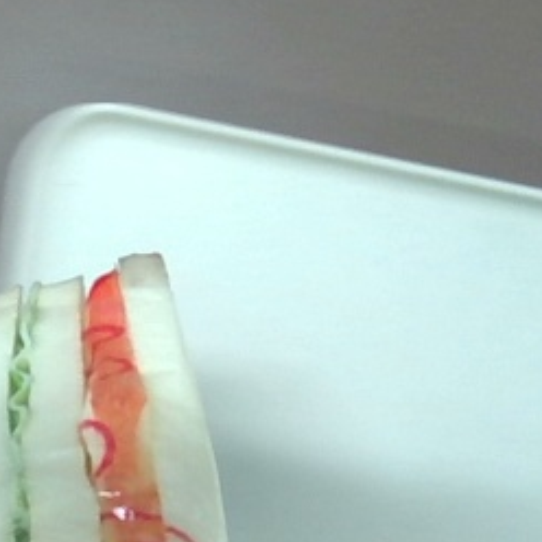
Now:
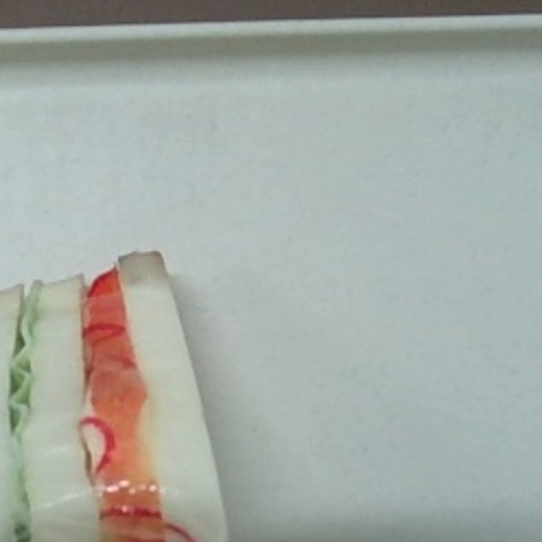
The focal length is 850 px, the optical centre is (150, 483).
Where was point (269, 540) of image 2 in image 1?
[532, 519]
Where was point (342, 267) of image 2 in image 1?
out of view
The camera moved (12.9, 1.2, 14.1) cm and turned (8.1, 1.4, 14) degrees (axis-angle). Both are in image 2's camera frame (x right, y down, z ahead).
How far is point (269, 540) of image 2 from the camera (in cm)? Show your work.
Match in image 1: (532, 519)
Lens distortion: small
With the camera's turn undone = (532, 519) rotated by (-8.1, -1.4, -14) degrees = (522, 547)
Shift in x = 522 − 269 = 253 px
Pixels from centre = 522 − 150 = 372 px
Depth = (focal length × move right − pixels from centre × move ahead) / shift = (850 × 12.9 − 372 × 14.1) / 253 = (10965 − 5245.2) / 253 = 5719.8 / 253 = 22.6 cm
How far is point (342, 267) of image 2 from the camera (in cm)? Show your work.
Match in image 1: out of view, so can't triangulate
Depth ≈ 22.1 cm
